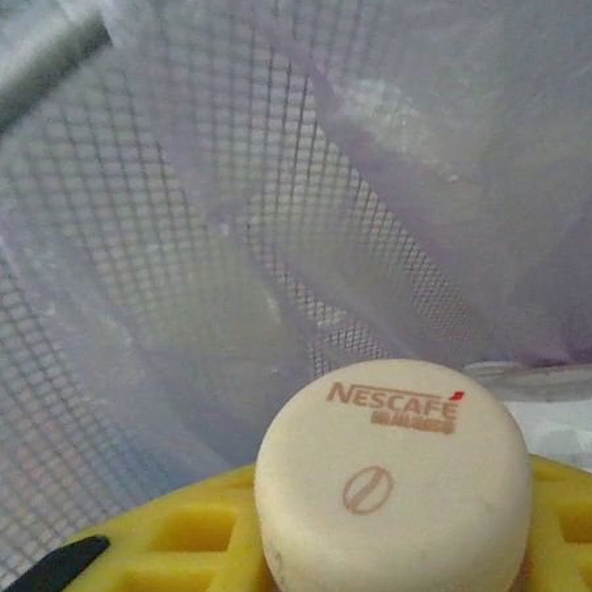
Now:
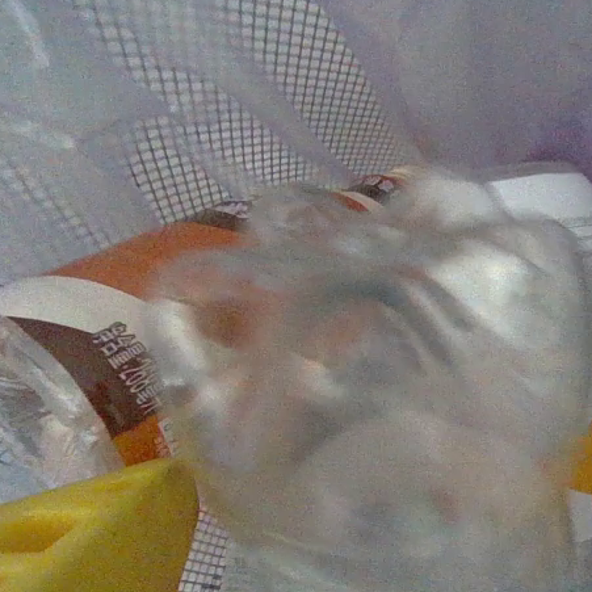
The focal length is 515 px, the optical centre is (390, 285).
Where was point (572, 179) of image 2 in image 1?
out of view
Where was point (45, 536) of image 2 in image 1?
on the gripper
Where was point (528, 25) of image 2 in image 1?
out of view
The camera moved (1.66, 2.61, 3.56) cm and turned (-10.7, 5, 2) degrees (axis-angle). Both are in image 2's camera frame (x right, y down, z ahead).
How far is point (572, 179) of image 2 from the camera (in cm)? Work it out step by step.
Match in image 1: out of view, so can't triangulate
Depth by eye ~ 14.2 cm
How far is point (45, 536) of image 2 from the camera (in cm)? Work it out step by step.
Match in image 1: it moves with the camera, so can't triangulate
Depth by eye ~ 7.2 cm
